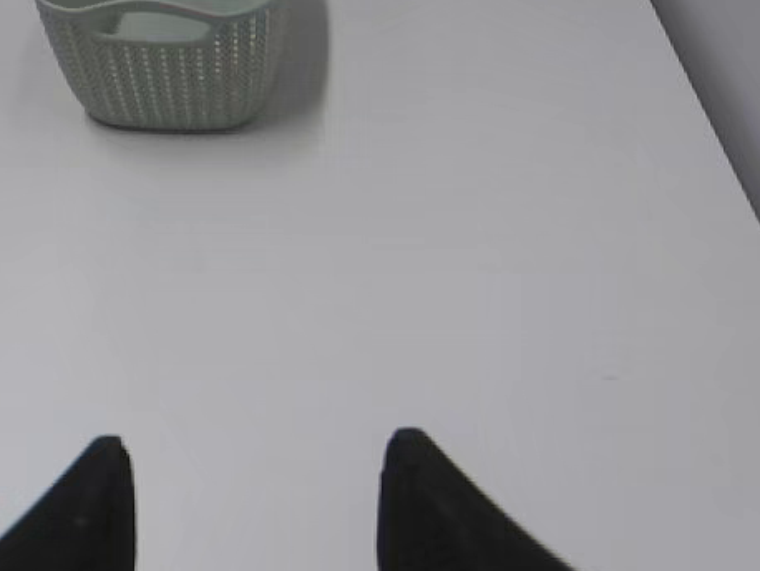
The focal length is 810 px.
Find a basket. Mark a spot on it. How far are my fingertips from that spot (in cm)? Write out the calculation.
Where the fingertips would meet: pixel (261, 493), depth ≈ 12.1 cm
Basket: pixel (168, 72), depth ≈ 48.4 cm
Ahead = object depth - fingertip depth = 48.4 - 12.1 = 36.3 cm
Right of the fingertips ≈ -5.9 cm
Down from the fingertips ≈ -17.4 cm
Straight-line distance = √(ahead² + right² + down²) = √(36.3² + (-5.9)² + (-17.4)²) = 40.7 cm
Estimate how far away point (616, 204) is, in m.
0.487
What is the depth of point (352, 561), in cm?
35.5
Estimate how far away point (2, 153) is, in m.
0.523
